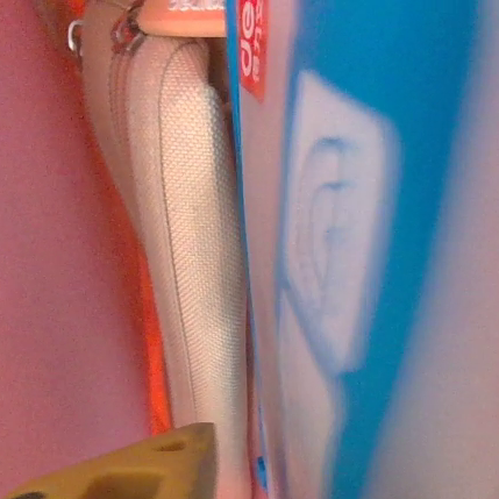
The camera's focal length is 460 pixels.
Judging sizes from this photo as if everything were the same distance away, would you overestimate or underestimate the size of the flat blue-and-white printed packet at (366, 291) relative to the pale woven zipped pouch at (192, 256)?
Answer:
overestimate
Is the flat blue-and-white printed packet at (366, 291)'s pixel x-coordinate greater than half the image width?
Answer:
yes
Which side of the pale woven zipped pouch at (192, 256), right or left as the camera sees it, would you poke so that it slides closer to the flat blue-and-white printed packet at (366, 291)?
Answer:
left
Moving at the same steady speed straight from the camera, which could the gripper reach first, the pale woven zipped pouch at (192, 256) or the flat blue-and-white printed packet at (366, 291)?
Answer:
the flat blue-and-white printed packet
